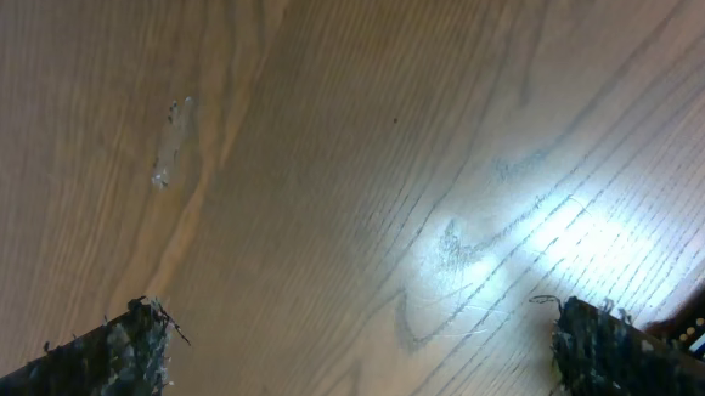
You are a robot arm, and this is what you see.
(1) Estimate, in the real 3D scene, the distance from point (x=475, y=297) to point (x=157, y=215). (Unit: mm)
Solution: 277 millimetres
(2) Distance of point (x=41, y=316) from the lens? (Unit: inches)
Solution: 15.1 inches
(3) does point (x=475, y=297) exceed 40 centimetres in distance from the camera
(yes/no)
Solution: no
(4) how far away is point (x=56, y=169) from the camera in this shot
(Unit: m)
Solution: 0.327 metres
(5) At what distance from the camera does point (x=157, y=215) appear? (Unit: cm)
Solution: 33.3 centimetres
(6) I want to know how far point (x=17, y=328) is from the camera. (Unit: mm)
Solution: 392 millimetres
